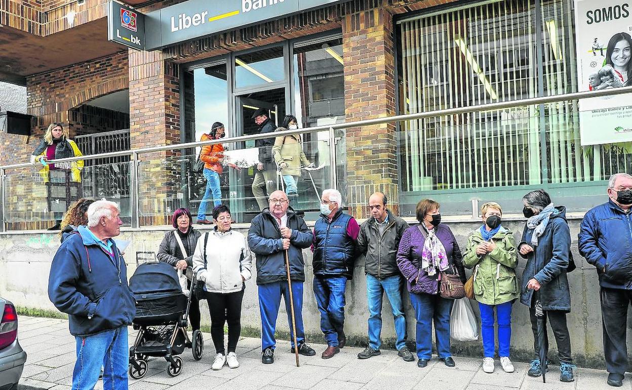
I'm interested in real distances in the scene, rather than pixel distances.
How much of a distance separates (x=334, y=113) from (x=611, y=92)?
16.2 ft

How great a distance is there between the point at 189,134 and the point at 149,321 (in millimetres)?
6120

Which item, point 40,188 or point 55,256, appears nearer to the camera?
point 55,256

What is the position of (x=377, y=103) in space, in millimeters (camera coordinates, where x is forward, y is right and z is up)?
(8453, 999, 1484)

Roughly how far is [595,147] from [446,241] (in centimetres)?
193

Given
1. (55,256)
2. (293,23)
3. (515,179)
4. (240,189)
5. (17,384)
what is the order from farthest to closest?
(293,23)
(240,189)
(515,179)
(17,384)
(55,256)

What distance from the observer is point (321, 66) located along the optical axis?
9.73 metres

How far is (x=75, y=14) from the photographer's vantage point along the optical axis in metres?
10.9

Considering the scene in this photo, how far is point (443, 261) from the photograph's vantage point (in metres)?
5.52

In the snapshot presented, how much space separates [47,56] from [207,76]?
4.55m

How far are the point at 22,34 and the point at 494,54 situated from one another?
32.0ft

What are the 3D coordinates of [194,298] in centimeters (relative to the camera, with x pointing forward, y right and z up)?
(643, -150, -128)

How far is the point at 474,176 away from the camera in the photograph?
607 centimetres

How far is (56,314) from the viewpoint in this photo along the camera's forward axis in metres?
9.28

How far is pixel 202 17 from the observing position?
962 cm

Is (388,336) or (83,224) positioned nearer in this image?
(83,224)

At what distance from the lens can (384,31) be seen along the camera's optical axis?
27.8 feet

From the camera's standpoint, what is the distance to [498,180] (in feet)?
19.7

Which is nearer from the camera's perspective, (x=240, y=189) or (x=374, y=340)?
(x=374, y=340)

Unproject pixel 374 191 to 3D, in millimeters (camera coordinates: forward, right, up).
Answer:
(6586, 740, 42)

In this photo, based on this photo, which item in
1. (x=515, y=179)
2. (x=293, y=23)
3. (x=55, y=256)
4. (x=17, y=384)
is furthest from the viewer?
(x=293, y=23)

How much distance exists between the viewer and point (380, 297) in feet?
20.1

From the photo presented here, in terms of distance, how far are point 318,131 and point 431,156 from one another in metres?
1.57
